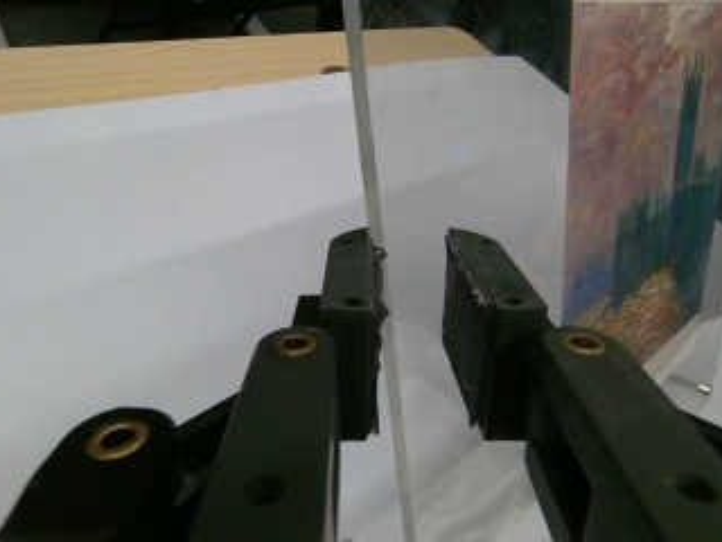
> is the camera less than 4 inches away from the printed panel at [648, 170]
Return JSON.
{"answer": false}
> Tell me whether the spot at [608, 138] is closer to the camera than the spot at [19, 412]. Return JSON.
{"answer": true}
> Depth to the spot at [556, 238], please. Give it in inches. Return JSON.
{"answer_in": 5.6}
> For this image, is the camera closer to the spot at [240, 132] or not, when compared with the spot at [395, 199]? Return JSON.
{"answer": false}
> The spot at [508, 154] and the spot at [474, 333]: which of them is farther from the lens? Return JSON.
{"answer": "spot at [508, 154]"}
> Between the spot at [19, 412] and the printed panel at [648, 170], how far is it? Give it in inches. Return JSON.
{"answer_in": 10.7}
> Measure the straight-line distance from the spot at [474, 333] to the spot at [556, 238]. Give it in inches. Return JSON.
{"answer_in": 2.7}
